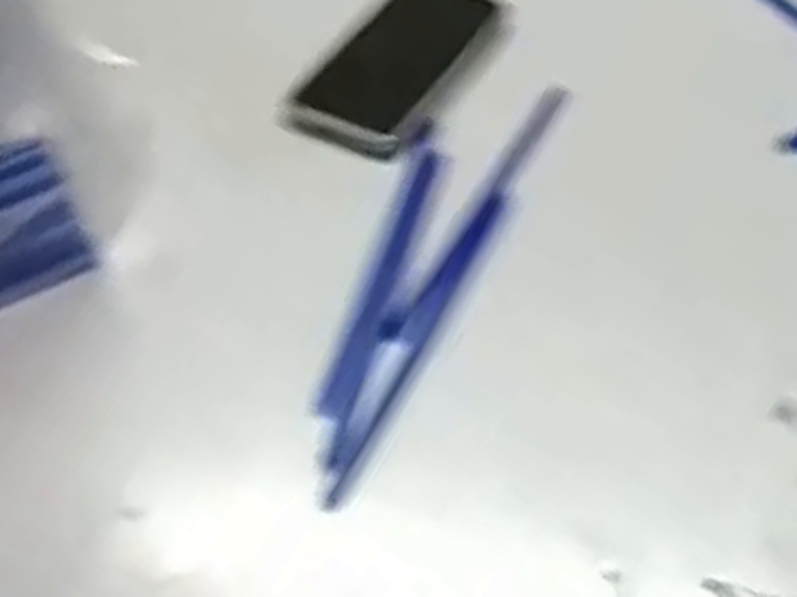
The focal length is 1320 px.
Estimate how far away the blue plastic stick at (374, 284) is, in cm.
66.5
